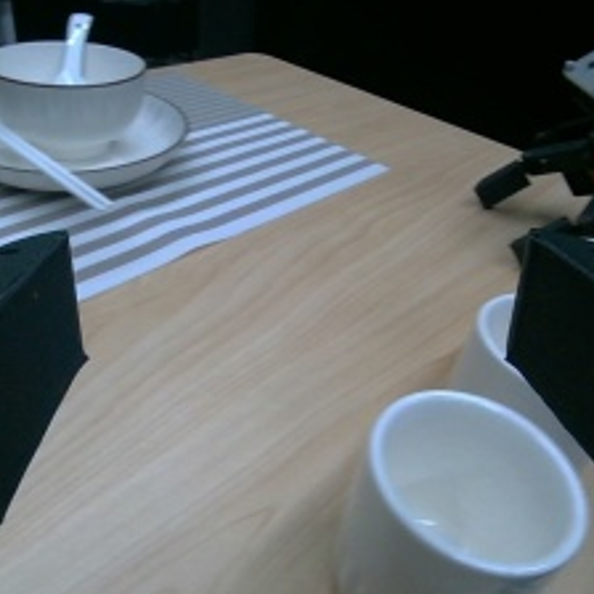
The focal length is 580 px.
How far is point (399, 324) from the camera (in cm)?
33.4
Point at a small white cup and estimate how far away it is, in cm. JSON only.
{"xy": [468, 515], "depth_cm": 21.3}
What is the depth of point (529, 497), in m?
0.19
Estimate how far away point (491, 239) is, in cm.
43.1
